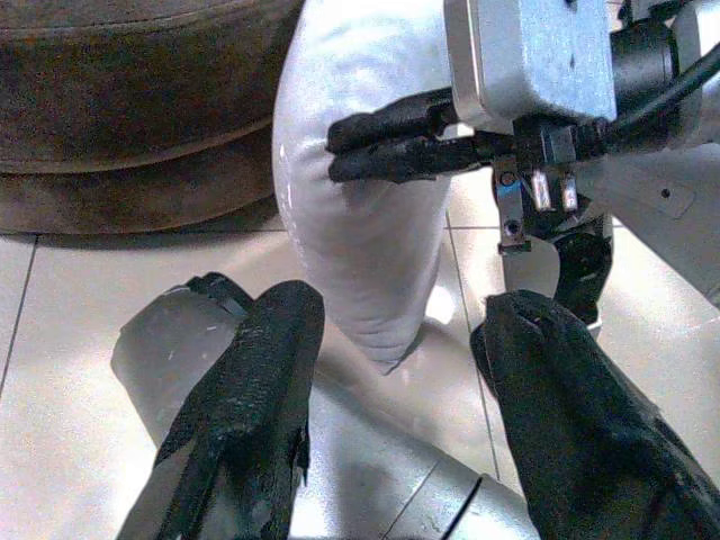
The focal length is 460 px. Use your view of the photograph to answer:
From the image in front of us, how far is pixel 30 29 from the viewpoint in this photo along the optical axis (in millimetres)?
299

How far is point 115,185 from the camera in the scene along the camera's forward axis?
1.590 ft

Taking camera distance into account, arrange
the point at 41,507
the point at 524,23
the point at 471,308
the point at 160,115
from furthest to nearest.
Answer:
the point at 471,308, the point at 41,507, the point at 160,115, the point at 524,23

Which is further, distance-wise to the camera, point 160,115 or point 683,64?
point 160,115

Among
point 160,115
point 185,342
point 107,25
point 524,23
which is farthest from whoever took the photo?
point 160,115

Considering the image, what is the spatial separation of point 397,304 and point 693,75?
0.323m

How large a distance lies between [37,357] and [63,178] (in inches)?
8.92

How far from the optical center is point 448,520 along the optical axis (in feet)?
0.419

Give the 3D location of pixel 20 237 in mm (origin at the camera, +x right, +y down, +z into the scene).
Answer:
(-449, -43, 592)

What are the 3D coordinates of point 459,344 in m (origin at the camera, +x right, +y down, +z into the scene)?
(0.129, 0.102, 0.629)

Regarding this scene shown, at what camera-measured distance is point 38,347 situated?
1.773ft

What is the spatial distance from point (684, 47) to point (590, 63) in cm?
5.0

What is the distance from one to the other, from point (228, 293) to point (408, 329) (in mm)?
294

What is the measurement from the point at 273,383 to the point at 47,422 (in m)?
0.581

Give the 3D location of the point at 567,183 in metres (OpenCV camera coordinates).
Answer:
(0.063, -0.027, 0.143)

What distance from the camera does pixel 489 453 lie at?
57.6 centimetres

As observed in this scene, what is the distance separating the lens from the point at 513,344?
0.088 metres

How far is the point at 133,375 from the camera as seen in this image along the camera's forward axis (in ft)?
0.678

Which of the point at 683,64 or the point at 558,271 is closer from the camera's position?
the point at 683,64

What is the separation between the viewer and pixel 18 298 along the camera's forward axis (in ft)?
1.838

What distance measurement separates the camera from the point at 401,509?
0.430 ft

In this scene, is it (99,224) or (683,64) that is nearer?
(683,64)

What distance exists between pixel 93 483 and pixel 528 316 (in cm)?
56.0
